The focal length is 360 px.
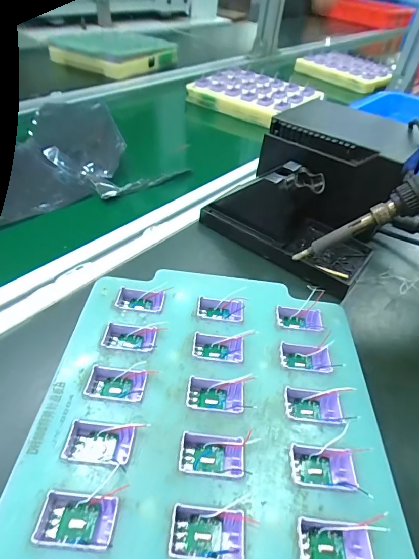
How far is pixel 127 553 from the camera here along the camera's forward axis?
0.144m

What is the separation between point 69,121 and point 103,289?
0.326 m

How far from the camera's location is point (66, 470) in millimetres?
163

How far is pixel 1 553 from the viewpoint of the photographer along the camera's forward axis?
0.140m

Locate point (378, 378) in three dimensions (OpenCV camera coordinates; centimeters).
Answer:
(12.2, 7.1, 25.6)

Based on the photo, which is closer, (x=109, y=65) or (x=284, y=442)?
(x=284, y=442)

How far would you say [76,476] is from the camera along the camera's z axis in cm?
16.2

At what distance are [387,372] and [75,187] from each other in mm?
377

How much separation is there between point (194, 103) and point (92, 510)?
640mm

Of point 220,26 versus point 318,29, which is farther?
point 318,29

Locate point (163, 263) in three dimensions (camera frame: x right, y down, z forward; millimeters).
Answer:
(-45, -16, 347)

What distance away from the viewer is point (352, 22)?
1414 mm

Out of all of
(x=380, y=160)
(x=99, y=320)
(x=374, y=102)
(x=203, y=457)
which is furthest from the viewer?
(x=374, y=102)

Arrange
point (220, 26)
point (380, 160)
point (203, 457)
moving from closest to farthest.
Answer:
point (203, 457)
point (380, 160)
point (220, 26)

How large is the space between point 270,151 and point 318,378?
10.11 inches

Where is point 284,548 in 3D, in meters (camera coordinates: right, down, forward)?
(0.032, 0.113, 0.150)

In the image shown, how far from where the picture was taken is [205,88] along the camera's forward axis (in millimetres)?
631

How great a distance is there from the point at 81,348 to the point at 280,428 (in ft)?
0.405

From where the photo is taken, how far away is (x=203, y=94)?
2.067 ft

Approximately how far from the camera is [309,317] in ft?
0.842

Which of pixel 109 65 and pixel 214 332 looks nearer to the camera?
pixel 214 332

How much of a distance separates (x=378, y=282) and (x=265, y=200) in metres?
0.127

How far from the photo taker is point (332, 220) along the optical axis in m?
0.366
